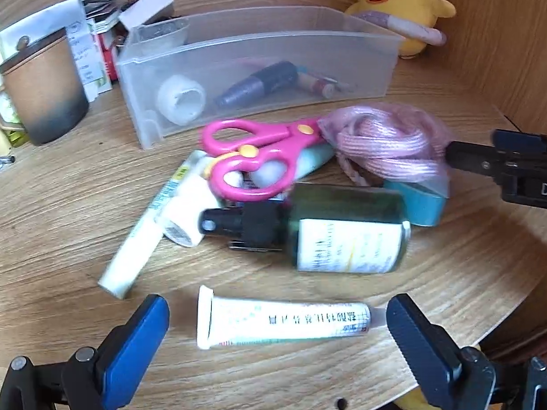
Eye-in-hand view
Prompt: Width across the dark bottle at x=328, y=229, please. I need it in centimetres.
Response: 4 cm

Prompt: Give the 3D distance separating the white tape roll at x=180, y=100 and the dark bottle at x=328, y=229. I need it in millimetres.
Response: 156 mm

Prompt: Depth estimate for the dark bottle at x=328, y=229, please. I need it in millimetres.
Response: 108 mm

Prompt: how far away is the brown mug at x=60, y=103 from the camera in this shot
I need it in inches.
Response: 8 in

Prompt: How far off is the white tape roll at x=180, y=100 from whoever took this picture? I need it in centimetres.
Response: 19 cm

